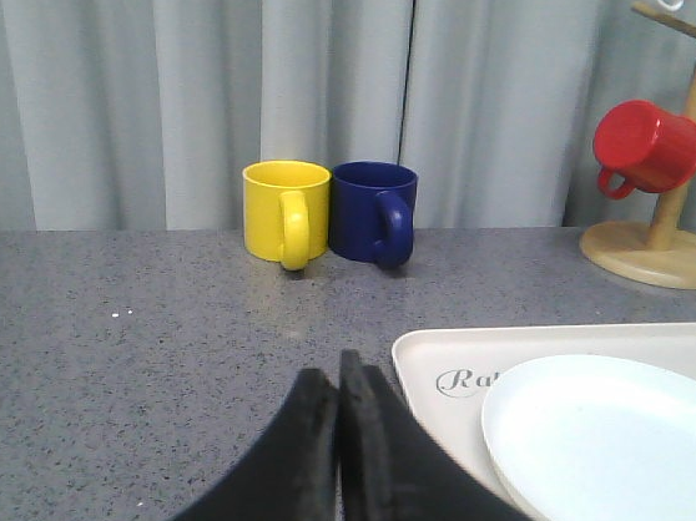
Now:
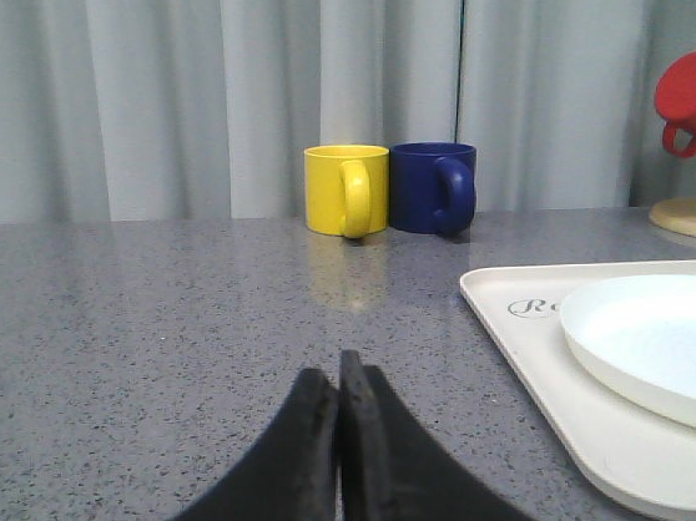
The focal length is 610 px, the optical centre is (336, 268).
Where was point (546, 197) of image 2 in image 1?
[485, 213]
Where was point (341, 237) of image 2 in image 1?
[279, 265]
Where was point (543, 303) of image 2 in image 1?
[469, 375]
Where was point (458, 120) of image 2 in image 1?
[402, 135]
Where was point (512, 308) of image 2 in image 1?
[439, 382]
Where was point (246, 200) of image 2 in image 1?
[182, 211]
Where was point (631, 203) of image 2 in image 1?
[565, 223]
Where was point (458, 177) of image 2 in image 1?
[397, 215]
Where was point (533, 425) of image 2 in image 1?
out of view
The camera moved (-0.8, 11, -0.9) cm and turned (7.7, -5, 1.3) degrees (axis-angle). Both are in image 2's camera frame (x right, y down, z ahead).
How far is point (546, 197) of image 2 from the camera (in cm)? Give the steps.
In image 1: (485, 213)
Lens distortion: small
With the camera's turn undone = (485, 213) rotated by (-7.7, 5, -1.3) degrees = (542, 291)
Parallax in y = 291 - 197 = 94 px
Pixels from centre = 291 - 268 = 23 px
Depth = (focal length * move down - pixels from centre * move ahead) / parallax = (610 * 11 - 23 * (-0.9)) / 94 = (6710 - (-20.7)) / 94 = 6730.7 / 94 = 71.6 cm
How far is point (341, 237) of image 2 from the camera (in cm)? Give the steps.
In image 1: (279, 265)
Lens distortion: small
With the camera's turn undone = (279, 265) rotated by (-7.7, 5, -1.3) degrees = (333, 348)
Parallax in y = 348 - 237 = 111 px
Pixels from centre = 348 - 268 = 80 px
Depth = (focal length * move down - pixels from centre * move ahead) / parallax = (610 * 11 - 80 * (-0.9)) / 111 = (6710 - (-72)) / 111 = 6782 / 111 = 61.1 cm
